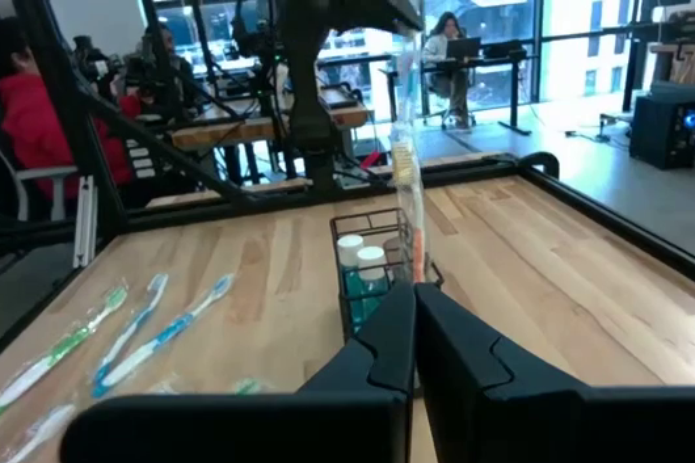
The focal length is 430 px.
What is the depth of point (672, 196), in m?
2.522
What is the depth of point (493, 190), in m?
0.729
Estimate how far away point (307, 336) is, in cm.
42.5
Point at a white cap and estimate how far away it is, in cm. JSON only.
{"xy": [350, 243], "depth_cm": 36.8}
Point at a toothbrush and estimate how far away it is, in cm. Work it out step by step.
Pixel: (178, 325)
Opposite edges: (95, 395), (233, 278)
Apparent size = sqrt((233 - 95)^2 + (395 - 278)^2) = 181 px
Real size: about 19.8 cm
Depth = focal length * real size / apparent size = 430 * 19.8 / 181 = 47.0 cm
